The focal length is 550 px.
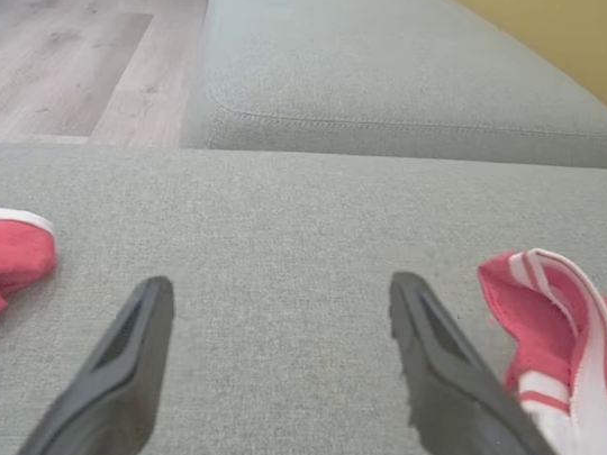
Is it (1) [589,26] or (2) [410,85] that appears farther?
(1) [589,26]

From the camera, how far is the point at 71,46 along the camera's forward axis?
6.064 feet

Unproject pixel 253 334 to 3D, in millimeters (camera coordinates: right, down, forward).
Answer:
(-24, 52, 262)

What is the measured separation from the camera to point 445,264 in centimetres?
32.3

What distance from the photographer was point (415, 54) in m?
0.76

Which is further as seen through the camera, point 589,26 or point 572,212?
point 589,26

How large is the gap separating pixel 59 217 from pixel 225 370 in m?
0.17

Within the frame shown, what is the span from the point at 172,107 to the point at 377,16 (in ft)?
2.36

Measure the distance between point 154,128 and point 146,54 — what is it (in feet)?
2.01

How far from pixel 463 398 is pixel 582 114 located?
735 millimetres

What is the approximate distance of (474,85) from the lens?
0.70 m

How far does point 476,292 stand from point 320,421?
124mm

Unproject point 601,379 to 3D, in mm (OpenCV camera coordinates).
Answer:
(103, 52, 190)

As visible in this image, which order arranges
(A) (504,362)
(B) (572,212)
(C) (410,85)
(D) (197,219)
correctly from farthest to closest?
(C) (410,85), (B) (572,212), (D) (197,219), (A) (504,362)

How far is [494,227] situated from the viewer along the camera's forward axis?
365 mm

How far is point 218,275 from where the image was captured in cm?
29.7

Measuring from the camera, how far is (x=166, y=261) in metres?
0.30

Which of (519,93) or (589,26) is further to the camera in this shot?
(589,26)

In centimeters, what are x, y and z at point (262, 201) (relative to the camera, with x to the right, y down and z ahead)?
(-2.8, -1.8, 37.3)

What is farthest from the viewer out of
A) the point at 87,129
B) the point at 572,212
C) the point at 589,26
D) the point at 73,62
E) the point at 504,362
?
the point at 73,62

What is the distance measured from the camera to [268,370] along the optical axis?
0.24 metres

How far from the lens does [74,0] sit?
240.6cm

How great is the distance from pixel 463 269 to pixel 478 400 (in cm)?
25.5
